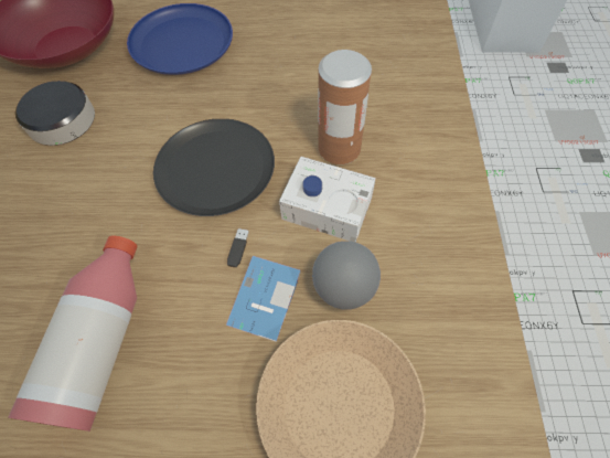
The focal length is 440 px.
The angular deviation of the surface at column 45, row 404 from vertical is 77°.
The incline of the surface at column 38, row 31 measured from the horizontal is 33°.
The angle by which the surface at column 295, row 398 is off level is 0°.
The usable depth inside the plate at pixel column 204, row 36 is 1.3 cm.
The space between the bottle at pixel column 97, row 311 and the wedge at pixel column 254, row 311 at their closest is 9.0 cm.
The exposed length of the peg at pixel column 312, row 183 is 1.1 cm.
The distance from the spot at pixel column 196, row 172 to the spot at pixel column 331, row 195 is 17.3 cm.
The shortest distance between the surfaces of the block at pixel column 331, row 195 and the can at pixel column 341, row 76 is 2.7 cm.
